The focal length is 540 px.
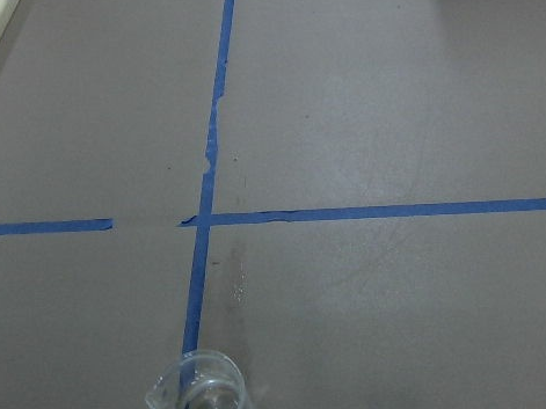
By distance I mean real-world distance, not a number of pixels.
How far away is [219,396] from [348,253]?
131 millimetres

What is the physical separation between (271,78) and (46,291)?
26.0cm

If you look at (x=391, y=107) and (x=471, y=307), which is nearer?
(x=471, y=307)

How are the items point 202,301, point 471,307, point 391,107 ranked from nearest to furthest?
point 471,307, point 202,301, point 391,107

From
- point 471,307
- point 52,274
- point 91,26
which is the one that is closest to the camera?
point 471,307

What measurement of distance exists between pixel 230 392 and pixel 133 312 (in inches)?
3.61

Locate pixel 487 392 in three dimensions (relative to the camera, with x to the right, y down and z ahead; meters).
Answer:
(0.132, 0.115, 0.322)

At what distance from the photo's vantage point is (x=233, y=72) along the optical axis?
0.503 meters

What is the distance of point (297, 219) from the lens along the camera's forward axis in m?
0.406

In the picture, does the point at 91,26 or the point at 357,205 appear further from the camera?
the point at 91,26

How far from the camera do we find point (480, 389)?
32.3cm

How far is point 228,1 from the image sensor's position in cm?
56.3

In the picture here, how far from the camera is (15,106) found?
50.7 cm

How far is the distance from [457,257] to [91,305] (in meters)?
0.261

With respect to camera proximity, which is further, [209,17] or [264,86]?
[209,17]

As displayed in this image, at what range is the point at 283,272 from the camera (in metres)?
0.383

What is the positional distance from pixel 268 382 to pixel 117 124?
0.876 ft

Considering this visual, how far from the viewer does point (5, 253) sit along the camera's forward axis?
418 millimetres

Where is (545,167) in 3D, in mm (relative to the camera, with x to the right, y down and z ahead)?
(213, -29, 407)

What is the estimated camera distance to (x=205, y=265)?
39.3 cm

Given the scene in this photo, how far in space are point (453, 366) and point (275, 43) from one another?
0.338m

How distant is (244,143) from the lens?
45.4 centimetres

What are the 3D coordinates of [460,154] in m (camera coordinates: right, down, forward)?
(0.151, -0.040, 0.423)
